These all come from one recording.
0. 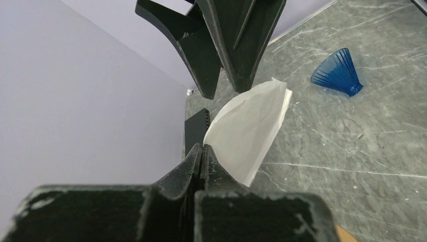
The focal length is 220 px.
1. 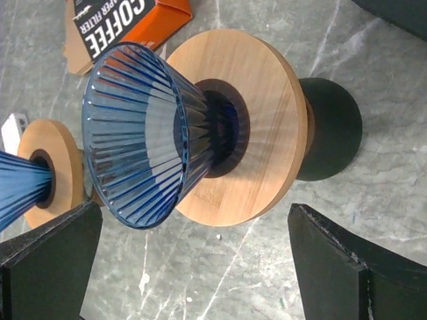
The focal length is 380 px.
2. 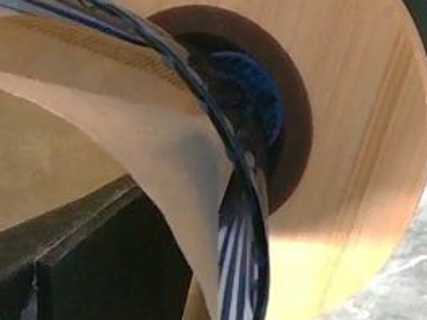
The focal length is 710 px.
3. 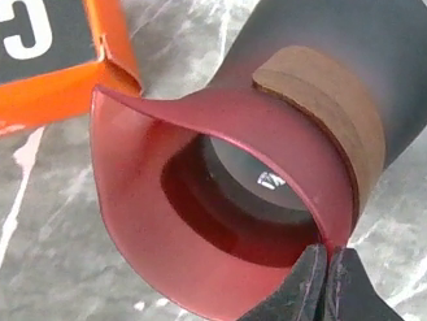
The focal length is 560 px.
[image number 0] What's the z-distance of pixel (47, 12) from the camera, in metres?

0.590 m

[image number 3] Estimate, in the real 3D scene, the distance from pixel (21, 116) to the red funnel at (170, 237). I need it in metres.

0.119 m

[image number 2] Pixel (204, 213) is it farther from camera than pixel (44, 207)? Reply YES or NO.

NO

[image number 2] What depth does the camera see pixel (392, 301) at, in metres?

0.338 m

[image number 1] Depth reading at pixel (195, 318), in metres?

0.449 m

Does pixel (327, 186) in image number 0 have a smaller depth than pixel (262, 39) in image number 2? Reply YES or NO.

NO

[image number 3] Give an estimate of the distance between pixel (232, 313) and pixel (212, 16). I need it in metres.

0.170 m

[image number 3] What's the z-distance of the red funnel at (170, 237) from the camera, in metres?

0.185 m

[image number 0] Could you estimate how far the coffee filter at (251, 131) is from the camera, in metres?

0.171 m

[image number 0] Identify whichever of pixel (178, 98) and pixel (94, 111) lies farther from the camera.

pixel (178, 98)

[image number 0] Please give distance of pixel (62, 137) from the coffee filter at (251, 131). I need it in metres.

0.503 m

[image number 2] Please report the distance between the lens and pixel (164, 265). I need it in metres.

0.132 m

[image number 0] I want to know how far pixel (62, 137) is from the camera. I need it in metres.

0.500 m

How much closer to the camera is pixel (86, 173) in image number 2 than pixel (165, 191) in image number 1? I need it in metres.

0.065 m

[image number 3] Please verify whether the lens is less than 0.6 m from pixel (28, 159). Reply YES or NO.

YES

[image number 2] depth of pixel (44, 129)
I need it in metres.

0.154 m

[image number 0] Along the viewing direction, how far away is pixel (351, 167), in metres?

0.399 m

